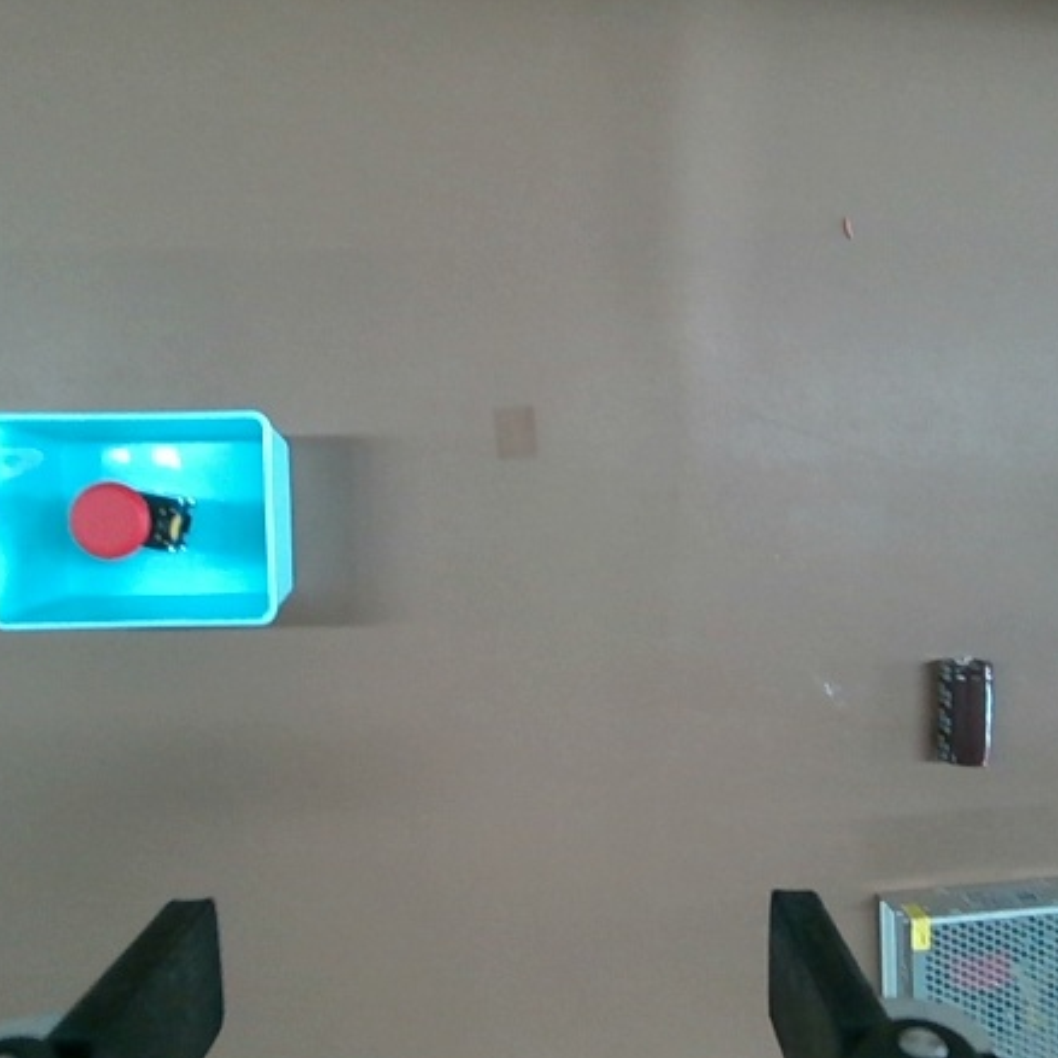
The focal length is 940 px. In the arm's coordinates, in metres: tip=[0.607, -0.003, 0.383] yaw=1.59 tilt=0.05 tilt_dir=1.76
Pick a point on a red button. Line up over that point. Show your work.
Red button: at (109, 516)
Going straight down, the gripper lands at: (510, 618)
Offset right in the image ≈ -0.197 m
Offset up in the image ≈ 0.067 m
Image right, in the arm's axes = (cos(yaw), sin(yaw)) = (cos(1.59), sin(1.59)) = (-0.019, 1.000)
Image up, in the arm's axes = (-sin(yaw), cos(yaw)) = (-1.000, -0.019)
Move = offset right * image right + offset up * image up = -0.197 * (-0.019, 1.000) + 0.067 * (-1.000, -0.019) = (-0.063, -0.198) m
Goal = tip + move = (0.607, -0.003) + (-0.063, -0.198) = (0.544, -0.201) m
Length of the move = sqrt((-0.063)^2 + (-0.198)^2) = 0.208 m
Lined up before the move (within 0.02 m)? 0.208 >= 0.02, so no
